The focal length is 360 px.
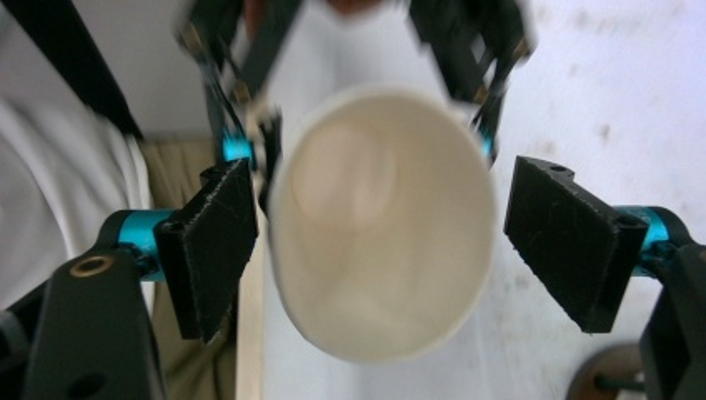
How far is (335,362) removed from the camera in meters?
0.206

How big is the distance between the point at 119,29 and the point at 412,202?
140.4 cm

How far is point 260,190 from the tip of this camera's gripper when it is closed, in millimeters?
50

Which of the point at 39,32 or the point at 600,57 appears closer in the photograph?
the point at 600,57

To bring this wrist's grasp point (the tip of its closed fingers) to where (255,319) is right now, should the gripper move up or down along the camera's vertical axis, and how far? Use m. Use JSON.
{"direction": "down", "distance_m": 0.062}

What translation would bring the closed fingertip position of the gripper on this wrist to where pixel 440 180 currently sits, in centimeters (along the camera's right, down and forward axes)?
(2.6, -1.6, 3.3)

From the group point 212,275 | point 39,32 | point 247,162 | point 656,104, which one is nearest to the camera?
point 212,275

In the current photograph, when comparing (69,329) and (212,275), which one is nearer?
(69,329)

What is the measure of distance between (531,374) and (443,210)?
5.25 inches

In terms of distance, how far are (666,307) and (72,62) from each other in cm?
52.6

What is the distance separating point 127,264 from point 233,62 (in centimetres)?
8.3

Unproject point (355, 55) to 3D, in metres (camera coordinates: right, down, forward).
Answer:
(0.003, -0.118, 0.295)

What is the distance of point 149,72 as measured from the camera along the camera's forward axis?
1105mm

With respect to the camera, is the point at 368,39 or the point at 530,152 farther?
the point at 368,39

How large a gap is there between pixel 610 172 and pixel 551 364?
14.7cm

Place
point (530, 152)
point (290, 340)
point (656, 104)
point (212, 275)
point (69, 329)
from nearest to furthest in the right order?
point (69, 329) → point (212, 275) → point (290, 340) → point (530, 152) → point (656, 104)

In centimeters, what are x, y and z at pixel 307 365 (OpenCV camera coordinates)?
(-2.5, 9.4, 20.5)

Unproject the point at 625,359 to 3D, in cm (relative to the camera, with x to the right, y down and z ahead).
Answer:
(15.4, 9.0, 20.3)

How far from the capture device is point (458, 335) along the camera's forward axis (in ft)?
0.703

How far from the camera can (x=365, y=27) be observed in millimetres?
308

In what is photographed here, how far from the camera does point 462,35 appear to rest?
0.131m

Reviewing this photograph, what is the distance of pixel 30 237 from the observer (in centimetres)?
23.5

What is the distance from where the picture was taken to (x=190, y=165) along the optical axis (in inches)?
13.95

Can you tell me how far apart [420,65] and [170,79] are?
1042 millimetres

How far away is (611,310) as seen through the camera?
0.255ft

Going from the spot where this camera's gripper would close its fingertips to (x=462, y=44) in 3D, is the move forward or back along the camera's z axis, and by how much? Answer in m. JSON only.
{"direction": "forward", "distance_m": 0.020}

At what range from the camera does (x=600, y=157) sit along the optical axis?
26.7 cm
